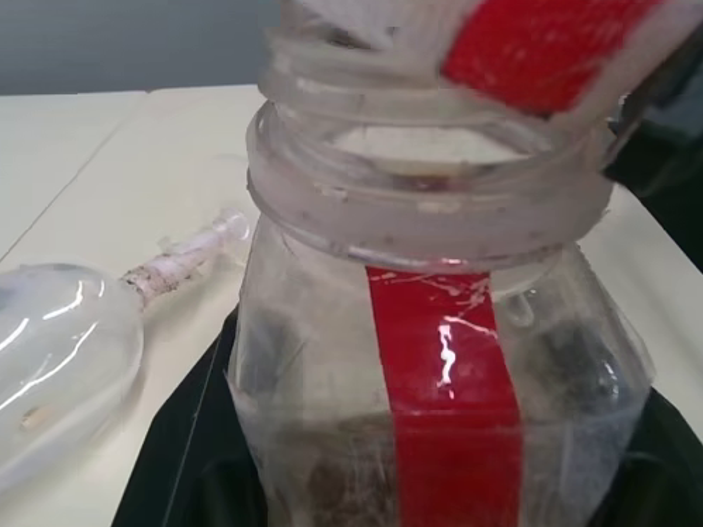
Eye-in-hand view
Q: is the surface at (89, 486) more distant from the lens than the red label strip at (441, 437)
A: Yes.
